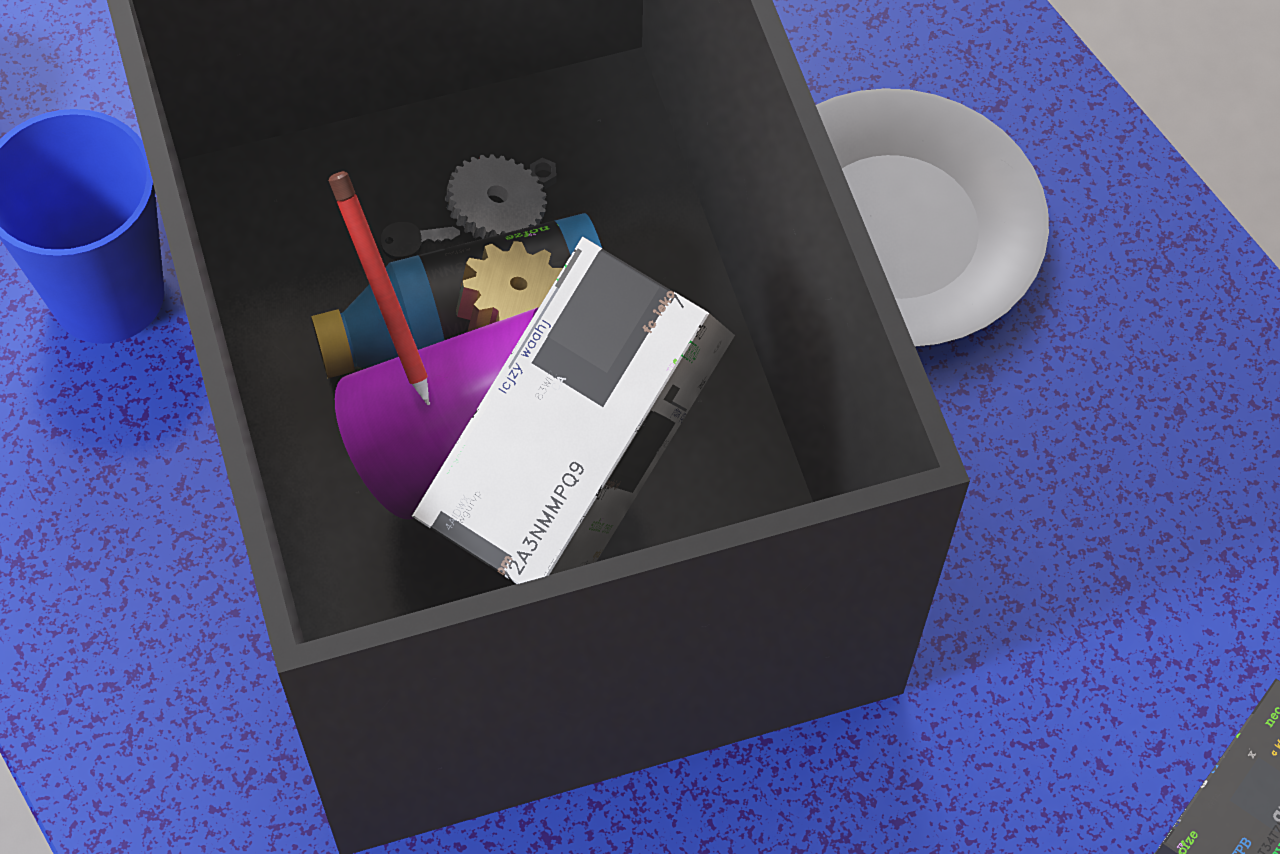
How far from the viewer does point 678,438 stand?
1.122m

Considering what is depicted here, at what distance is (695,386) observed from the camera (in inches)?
38.41

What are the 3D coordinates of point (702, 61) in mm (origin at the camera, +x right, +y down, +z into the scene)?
(29, -168, 1091)

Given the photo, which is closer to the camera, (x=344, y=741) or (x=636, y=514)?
(x=344, y=741)

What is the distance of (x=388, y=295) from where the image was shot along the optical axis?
0.992 meters

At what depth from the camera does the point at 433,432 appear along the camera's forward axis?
101.4 centimetres

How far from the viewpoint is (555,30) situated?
118.9cm

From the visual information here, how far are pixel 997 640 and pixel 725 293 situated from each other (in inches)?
8.54

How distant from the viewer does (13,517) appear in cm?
110.2

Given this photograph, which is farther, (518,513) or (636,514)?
(636,514)

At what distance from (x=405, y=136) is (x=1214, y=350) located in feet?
1.359

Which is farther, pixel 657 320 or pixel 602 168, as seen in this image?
pixel 602 168

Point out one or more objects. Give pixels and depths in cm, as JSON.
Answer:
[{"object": "pen", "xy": [380, 282], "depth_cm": 98.9}, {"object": "key", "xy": [412, 239], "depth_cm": 116.6}]

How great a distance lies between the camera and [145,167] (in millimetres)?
1074

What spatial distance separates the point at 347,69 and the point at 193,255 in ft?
0.913

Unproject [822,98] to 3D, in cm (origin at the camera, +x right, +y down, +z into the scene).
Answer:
(9.3, -16.8, 121.5)

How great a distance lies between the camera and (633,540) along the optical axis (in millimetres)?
1097

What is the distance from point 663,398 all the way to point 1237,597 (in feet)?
1.056
